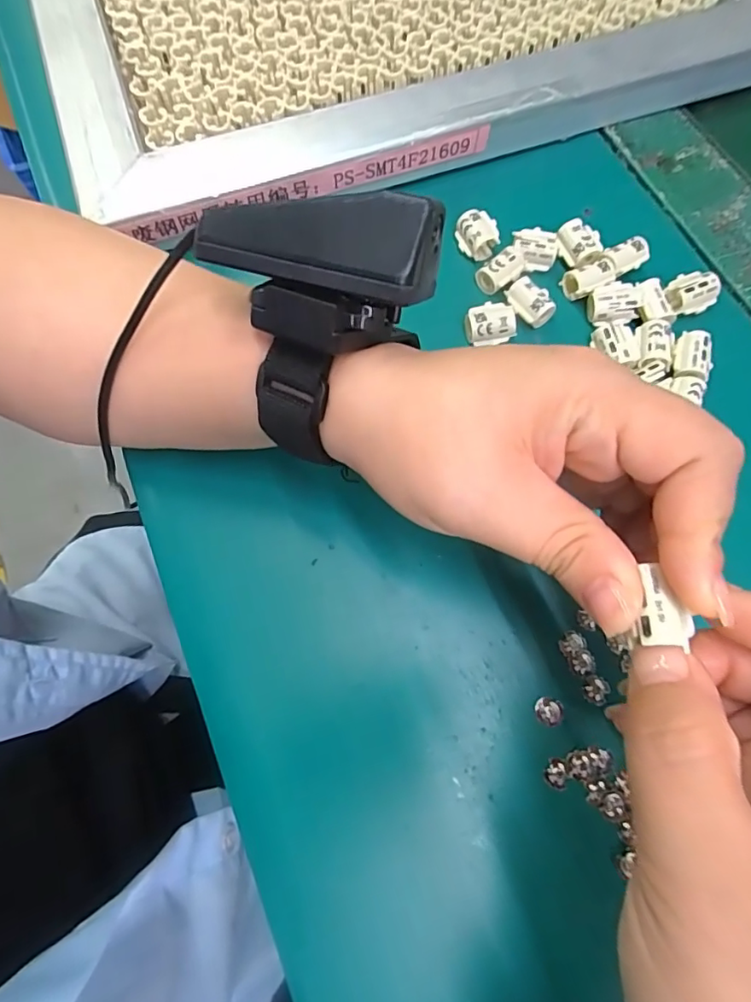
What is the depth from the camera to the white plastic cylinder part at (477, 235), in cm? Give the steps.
Opposite edges: (476, 208), (476, 262)
True span across the line of sight ≈ 2.8 cm
Apparent span = 262 − 208 = 54 px
Focal length ≈ 540 px
Distance from the camera = focal length × true span ÷ apparent span = 540 × 2.8 ÷ 54 = 28.0 cm
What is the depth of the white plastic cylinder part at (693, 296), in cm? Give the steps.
Opposite edges: (664, 292), (720, 292)
True span across the line of sight ≈ 2.7 cm
Apparent span = 720 − 664 = 56 px
Distance from the camera = focal length × true span ÷ apparent span = 540 × 2.7 ÷ 56 = 26.0 cm
